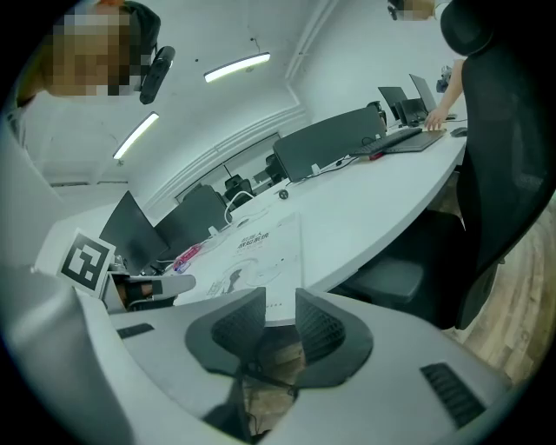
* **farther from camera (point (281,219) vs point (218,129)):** Point (218,129).
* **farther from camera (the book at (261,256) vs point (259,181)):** Point (259,181).
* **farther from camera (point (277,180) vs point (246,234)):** Point (277,180).
